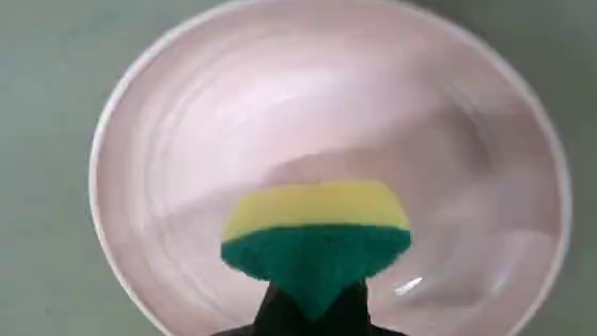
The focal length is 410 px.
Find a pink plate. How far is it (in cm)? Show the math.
Pixel: (172, 97)
Endpoints: (90, 167), (568, 174)
Apparent span = √((568 − 90)² + (174 − 167)²) = 478 px
Real span ≈ 19.0 cm
Distance from the camera = focal length × real span / apparent span = 410 × 19.0 / 478 = 16.3 cm
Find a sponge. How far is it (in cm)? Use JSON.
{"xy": [315, 237], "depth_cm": 13.4}
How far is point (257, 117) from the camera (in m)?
0.174
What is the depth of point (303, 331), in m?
0.115
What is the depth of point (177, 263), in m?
0.203
